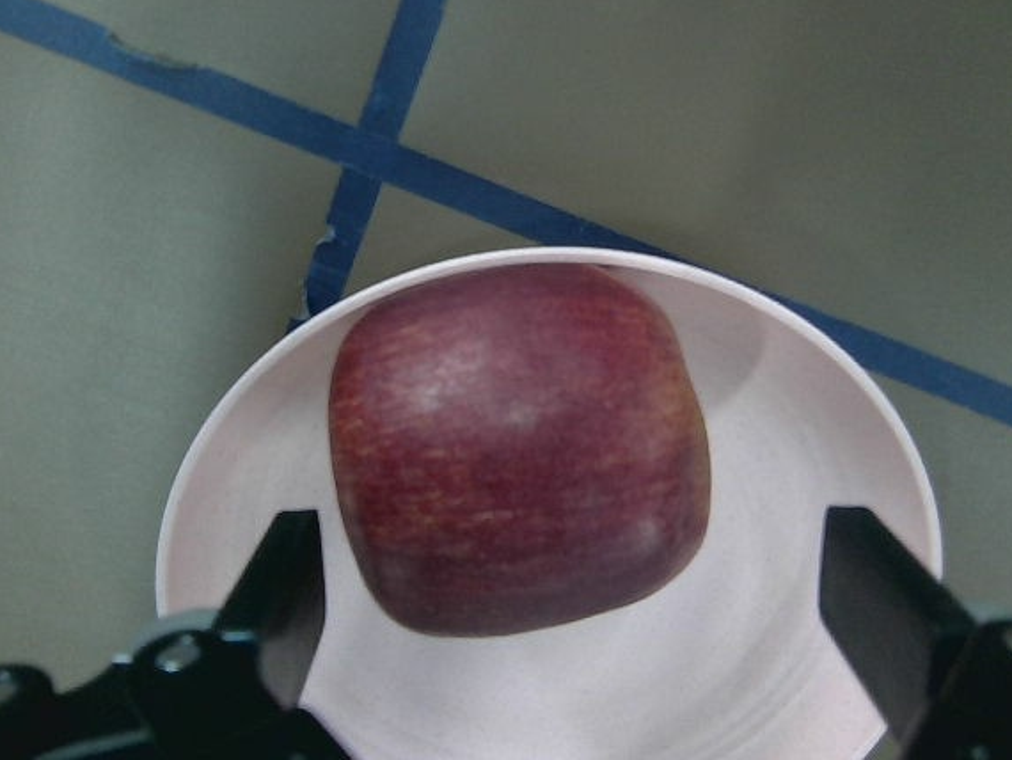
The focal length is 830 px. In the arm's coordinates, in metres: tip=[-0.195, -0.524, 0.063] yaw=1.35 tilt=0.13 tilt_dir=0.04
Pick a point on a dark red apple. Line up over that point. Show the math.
Dark red apple: at (521, 444)
Spot straight below the gripper: (569, 532)
Error right in the picture ≈ -0.009 m
Error up in the picture ≈ 0.027 m
Picture right, in the arm's axes = (cos(yaw), sin(yaw)) = (cos(1.35), sin(1.35)) = (0.219, 0.976)
Picture up, in the arm's axes = (-sin(yaw), cos(yaw)) = (-0.976, 0.219)
Move = error right × picture right + error up × picture up = -0.009 × (0.219, 0.976) + 0.027 × (-0.976, 0.219) = (-0.028, -0.003) m
Target = tip + move = (-0.195, -0.524) + (-0.028, -0.003) = (-0.223, -0.527) m
Length of the move = √((-0.028)² + (-0.003)²) = 0.028 m
Lined up to begin with (within 0.02 m)? 0.028 ≥ 0.02, so no
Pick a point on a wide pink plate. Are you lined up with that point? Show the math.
Wide pink plate: at (721, 666)
Spot straight below the gripper: (569, 532)
Error right in the picture ≈ 0.049 m
Error up in the picture ≈ -0.083 m
Picture right, in the arm's axes = (cos(yaw), sin(yaw)) = (cos(1.35), sin(1.35)) = (0.219, 0.976)
Picture up, in the arm's axes = (-sin(yaw), cos(yaw)) = (-0.976, 0.219)
Move = error right × picture right + error up × picture up = 0.049 × (0.219, 0.976) + (-0.083) × (-0.976, 0.219) = (0.092, 0.030) m
Target = tip + move = (-0.195, -0.524) + (0.092, 0.030) = (-0.103, -0.494) m
Length of the move = √(0.092² + 0.030²) = 0.097 m
Lined up (within 0.02 m)? 0.097 ≥ 0.02, so no
